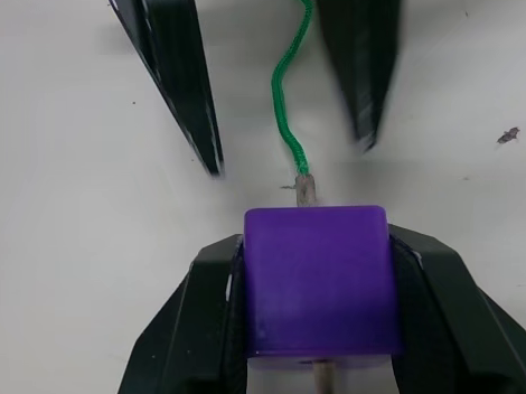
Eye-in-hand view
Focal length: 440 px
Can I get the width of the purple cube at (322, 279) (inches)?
approx. 1.1 inches
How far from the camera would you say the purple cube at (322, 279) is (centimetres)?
approx. 7.9 centimetres
